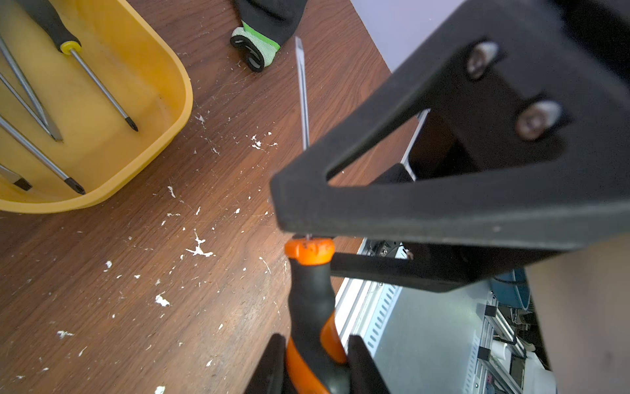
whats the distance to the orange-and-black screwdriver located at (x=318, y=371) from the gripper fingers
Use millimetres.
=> 29 millimetres.
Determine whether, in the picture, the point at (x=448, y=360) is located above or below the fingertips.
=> Below.
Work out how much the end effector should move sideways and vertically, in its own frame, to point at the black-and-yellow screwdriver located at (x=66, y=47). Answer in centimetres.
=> Left 21.9 centimetres and up 12.2 centimetres.
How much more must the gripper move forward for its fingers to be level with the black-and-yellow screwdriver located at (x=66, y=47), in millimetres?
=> 174 millimetres.
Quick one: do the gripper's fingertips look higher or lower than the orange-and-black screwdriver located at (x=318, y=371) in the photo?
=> Higher.
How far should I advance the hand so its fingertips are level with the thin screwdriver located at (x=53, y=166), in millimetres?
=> 120 millimetres.
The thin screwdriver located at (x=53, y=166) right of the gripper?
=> No.
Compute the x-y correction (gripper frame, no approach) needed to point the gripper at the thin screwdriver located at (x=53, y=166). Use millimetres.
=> Left 220 millimetres and up 38 millimetres.
